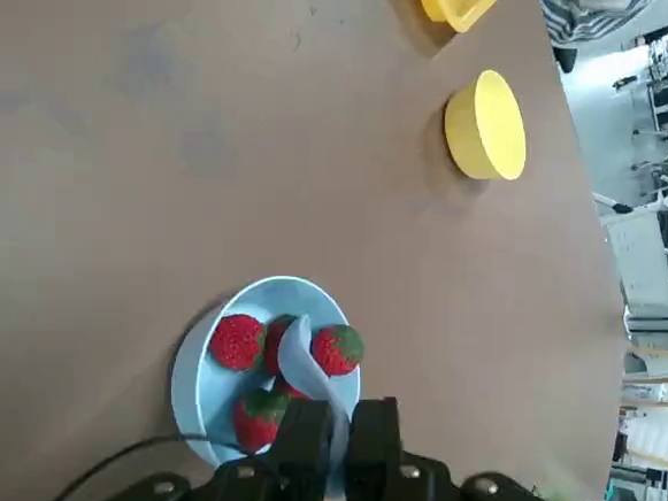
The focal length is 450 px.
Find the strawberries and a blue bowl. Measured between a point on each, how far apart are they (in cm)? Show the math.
Strawberries: pixel (238, 340), depth ≈ 24.8 cm
Blue bowl: pixel (197, 372), depth ≈ 21.4 cm
Difference in the image plane ≈ 1.5 cm
Depth difference = 24.8 − 21.4 = 3.4 cm
Total distance = √(difference in the image plane² + depth difference²) = √(1.5² + 3.4²) = 3.7 cm
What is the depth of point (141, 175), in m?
0.244
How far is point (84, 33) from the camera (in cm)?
22.8
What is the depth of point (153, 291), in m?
0.244
